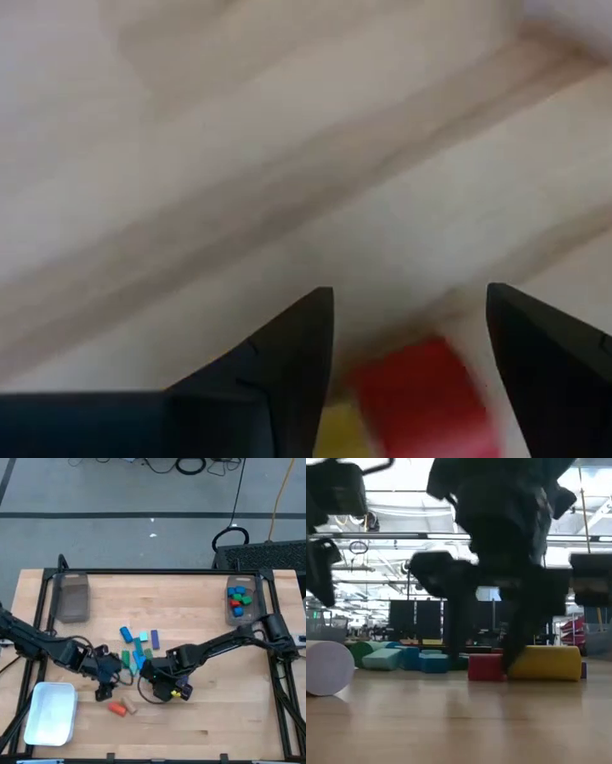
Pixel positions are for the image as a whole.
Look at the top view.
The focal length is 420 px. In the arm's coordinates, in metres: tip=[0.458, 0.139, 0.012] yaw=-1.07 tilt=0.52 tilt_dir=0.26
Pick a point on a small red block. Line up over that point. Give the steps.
Small red block: at (417, 388)
Spot straight below the gripper: (396, 301)
Offset right in the image ≈ 0.001 m
Offset up in the image ≈ -0.020 m
Image right, in the arm's axes = (cos(yaw), sin(yaw)) = (cos(-1.07), sin(-1.07)) = (0.480, -0.877)
Image up, in the arm's axes = (-sin(yaw), cos(yaw)) = (0.877, 0.480)
Move = offset right × image right + offset up × image up = 0.001 × (0.480, -0.877) + (-0.020) × (0.877, 0.480) = (-0.017, -0.010) m
New position = tip + move = (0.458, 0.139) + (-0.017, -0.010) = (0.441, 0.129) m
Length of the move = √((-0.017)² + (-0.010)²) = 0.01972 m
Already lined up (within 0.02 m)? 0.01972 < 0.02, so yes
